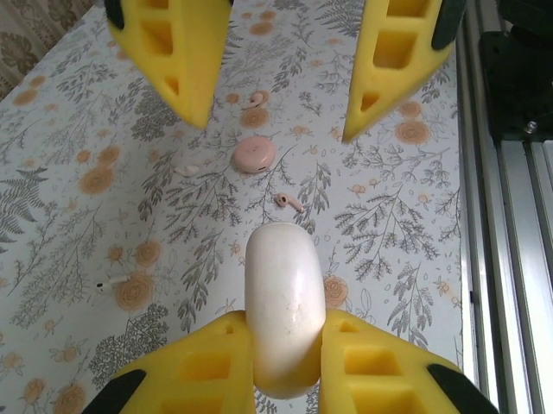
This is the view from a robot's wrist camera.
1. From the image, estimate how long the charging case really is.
Roughly 1.7 in.
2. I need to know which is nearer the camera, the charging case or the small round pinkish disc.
The charging case.
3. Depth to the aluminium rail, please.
Roughly 13.0 in.
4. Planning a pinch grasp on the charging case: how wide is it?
Roughly 0.8 in.
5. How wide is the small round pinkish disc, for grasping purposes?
Roughly 2.0 in.
